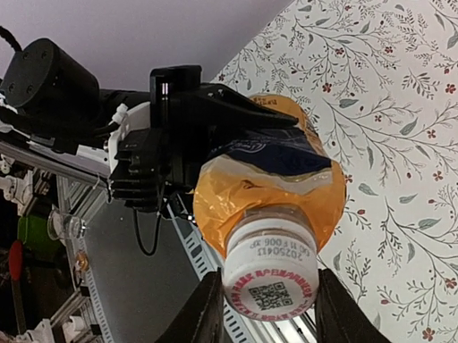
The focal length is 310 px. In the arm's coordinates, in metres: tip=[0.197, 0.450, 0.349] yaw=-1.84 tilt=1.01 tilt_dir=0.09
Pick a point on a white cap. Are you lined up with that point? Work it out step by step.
White cap: pixel (272, 269)
Where the gripper would land, going straight down: (268, 282)
Gap right in the picture ≈ 0.010 m
Gap up in the picture ≈ 0.005 m
Picture right, in the arm's axes = (cos(yaw), sin(yaw)) = (cos(-1.84), sin(-1.84)) = (-0.266, -0.964)
Picture up, in the arm's axes = (-sin(yaw), cos(yaw)) = (0.964, -0.266)
Move = gap right * picture right + gap up * picture up = 0.010 * (-0.266, -0.964) + 0.005 * (0.964, -0.266) = (0.002, -0.011) m
New position = tip + move = (0.197, 0.450) + (0.002, -0.011) = (0.199, 0.439) m
Length of the move = sqrt(0.002^2 + (-0.011)^2) = 0.011 m
Lined up (within 0.02 m)? 0.011 < 0.02, so yes
